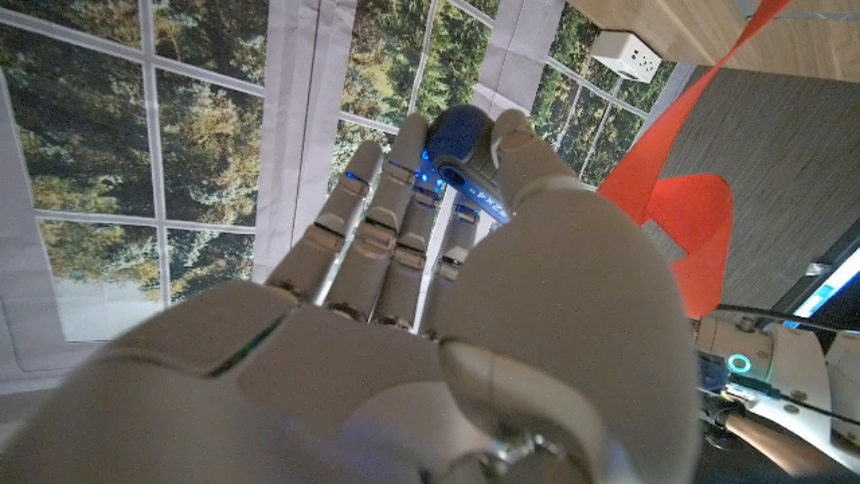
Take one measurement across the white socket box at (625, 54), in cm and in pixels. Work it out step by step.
True size ≈ 14.4 cm
Opposite edges: (599, 36), (653, 73)
Apparent size = √((653 - 599)² + (73 - 36)²) = 65 px
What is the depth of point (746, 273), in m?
1.34
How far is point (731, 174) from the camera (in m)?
1.39
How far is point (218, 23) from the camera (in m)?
0.36
